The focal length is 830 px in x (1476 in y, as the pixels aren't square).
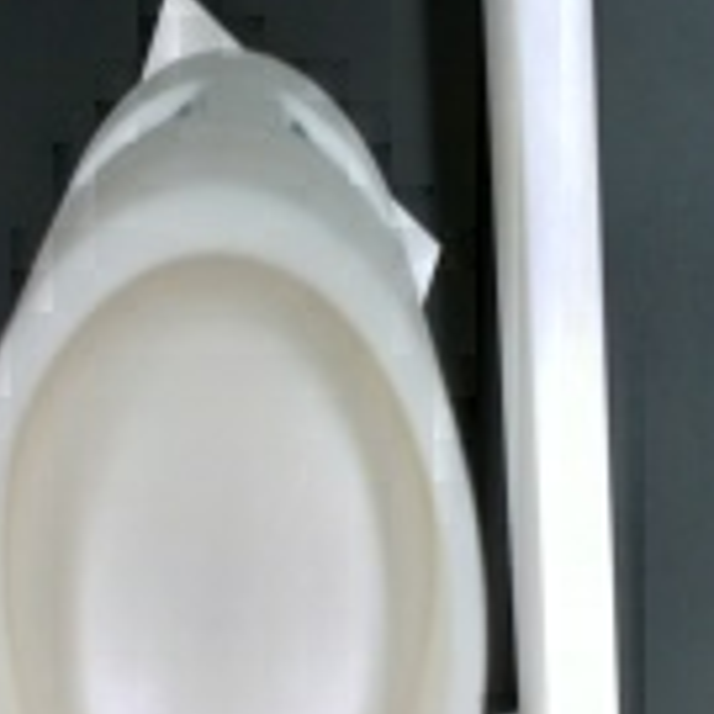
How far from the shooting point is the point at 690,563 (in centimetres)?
26.6

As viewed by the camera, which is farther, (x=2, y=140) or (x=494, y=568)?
(x=494, y=568)

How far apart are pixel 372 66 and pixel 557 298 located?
65 mm

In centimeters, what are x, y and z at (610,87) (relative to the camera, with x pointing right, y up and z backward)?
(7.6, 4.5, -25.1)

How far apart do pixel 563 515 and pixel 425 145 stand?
0.07m

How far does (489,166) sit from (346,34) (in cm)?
4.7

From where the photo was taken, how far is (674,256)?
0.26 meters

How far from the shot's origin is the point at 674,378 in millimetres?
260

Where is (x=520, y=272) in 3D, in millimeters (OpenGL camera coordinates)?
(44, 13, -225)

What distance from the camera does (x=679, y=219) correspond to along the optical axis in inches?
10.10

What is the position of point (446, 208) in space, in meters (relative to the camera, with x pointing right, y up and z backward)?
(0.027, 0.025, -0.247)

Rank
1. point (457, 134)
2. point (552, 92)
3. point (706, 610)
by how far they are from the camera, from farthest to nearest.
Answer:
point (706, 610) → point (457, 134) → point (552, 92)

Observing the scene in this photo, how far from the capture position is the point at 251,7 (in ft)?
0.78

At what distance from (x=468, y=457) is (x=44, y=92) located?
0.14m

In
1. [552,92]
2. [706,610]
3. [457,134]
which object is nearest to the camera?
[552,92]

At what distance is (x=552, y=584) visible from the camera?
0.23 meters

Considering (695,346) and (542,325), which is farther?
(695,346)

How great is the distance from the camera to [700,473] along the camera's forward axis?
0.26 meters

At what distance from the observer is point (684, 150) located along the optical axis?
10.05 inches

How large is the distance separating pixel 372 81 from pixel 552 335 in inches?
2.60

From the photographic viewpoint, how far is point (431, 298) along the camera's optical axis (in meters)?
0.25

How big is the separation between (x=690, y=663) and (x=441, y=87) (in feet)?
0.43

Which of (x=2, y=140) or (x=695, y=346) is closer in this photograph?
(x=2, y=140)
